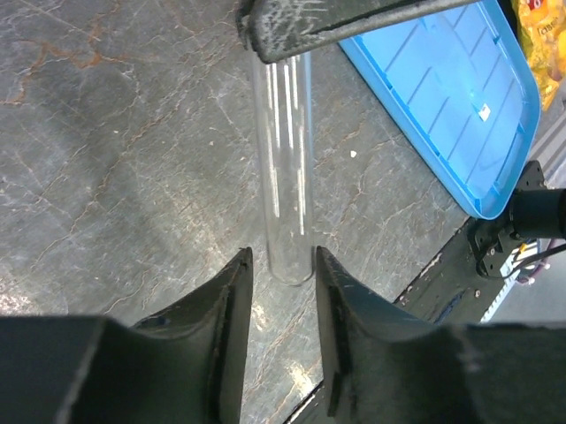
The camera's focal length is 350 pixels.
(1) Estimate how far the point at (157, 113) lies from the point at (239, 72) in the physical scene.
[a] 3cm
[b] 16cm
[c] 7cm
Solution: c
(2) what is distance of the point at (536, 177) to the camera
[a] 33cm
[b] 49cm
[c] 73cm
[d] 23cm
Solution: b
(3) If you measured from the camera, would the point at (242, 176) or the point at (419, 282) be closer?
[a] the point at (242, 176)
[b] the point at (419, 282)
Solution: a
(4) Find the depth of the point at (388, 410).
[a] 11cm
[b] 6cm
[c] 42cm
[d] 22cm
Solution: b
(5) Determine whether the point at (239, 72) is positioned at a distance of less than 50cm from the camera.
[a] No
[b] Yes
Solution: b
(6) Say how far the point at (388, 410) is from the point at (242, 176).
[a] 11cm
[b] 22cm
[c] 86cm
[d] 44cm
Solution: b
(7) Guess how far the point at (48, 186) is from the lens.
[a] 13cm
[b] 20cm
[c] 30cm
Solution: b
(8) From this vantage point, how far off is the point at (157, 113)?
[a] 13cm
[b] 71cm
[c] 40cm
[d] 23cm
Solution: d
